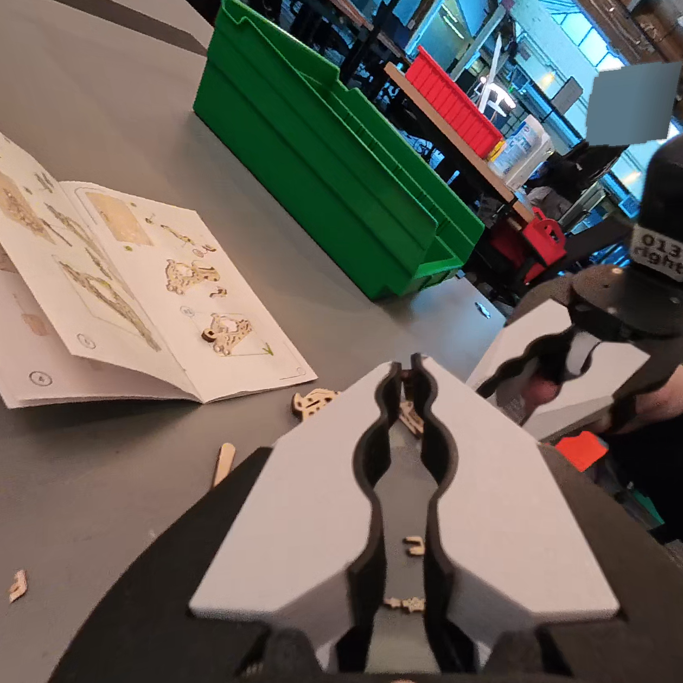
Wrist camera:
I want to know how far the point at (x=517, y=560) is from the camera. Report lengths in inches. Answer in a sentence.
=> The point at (x=517, y=560) sits about 2.4 inches away.
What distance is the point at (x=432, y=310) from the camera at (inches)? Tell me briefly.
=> Looks like 21.8 inches.
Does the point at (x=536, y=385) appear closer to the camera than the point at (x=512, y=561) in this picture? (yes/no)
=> no
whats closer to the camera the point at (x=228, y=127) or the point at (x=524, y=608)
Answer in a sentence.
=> The nearer one is the point at (x=524, y=608).
